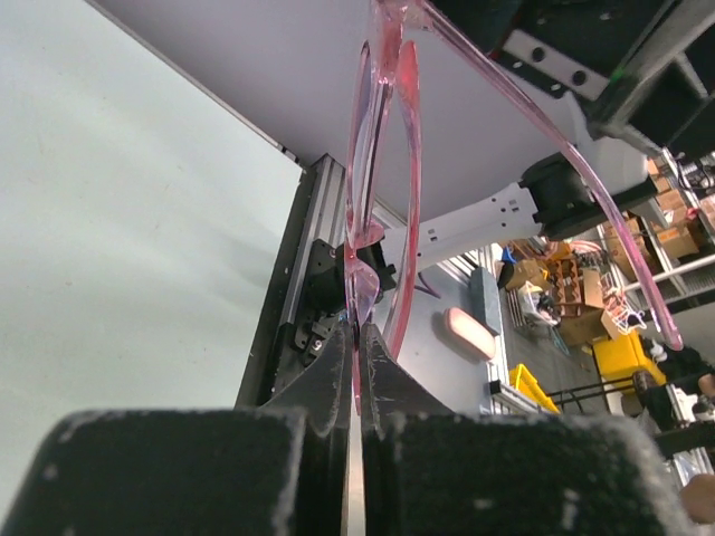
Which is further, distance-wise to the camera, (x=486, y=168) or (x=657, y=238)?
(x=657, y=238)

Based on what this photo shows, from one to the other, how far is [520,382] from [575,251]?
6.778ft

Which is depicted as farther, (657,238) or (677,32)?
(657,238)

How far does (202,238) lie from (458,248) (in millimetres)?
327

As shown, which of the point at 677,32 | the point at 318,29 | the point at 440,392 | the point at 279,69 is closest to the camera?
the point at 677,32

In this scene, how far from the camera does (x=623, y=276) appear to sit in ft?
13.674

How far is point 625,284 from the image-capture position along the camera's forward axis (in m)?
4.132

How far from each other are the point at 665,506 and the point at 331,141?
82.8cm

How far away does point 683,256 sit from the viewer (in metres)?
3.966

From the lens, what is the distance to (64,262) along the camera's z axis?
43.3 cm

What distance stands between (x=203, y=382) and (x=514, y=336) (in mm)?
2943

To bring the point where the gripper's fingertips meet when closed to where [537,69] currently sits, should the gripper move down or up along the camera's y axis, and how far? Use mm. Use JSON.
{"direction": "up", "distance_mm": 106}

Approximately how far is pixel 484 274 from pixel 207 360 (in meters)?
0.733

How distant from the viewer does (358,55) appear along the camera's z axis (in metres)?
0.687

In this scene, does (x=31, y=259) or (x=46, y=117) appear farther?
(x=46, y=117)

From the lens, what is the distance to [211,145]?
2.114ft

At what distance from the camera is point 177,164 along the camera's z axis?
0.584 metres

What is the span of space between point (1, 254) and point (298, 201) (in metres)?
0.422

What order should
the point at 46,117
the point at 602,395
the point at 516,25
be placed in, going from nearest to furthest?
the point at 516,25 < the point at 46,117 < the point at 602,395

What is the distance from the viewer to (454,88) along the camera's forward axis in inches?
27.29

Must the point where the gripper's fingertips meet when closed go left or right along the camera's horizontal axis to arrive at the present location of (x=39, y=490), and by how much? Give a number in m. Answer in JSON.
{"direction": "left", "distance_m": 0.021}

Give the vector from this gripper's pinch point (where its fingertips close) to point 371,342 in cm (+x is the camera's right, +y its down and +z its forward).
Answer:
(0.5, 0.2, -2.9)

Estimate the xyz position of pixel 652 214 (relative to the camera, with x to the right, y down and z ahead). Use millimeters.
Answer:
(693, -134, 1028)

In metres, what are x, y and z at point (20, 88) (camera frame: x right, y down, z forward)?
(-0.374, -0.201, 0.475)

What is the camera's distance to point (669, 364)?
13.539 feet

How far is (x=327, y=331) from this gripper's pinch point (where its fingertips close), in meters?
0.494

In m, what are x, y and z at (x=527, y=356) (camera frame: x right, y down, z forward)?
(1.209, 0.620, 3.158)
